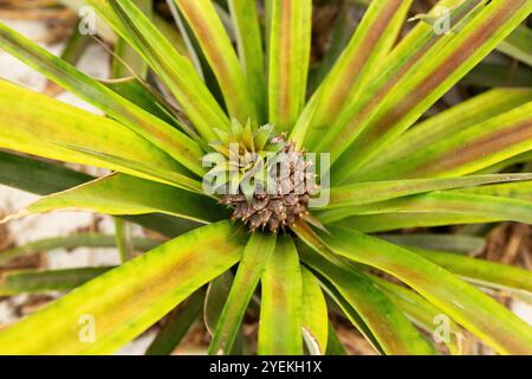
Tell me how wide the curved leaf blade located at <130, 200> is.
0.042 m
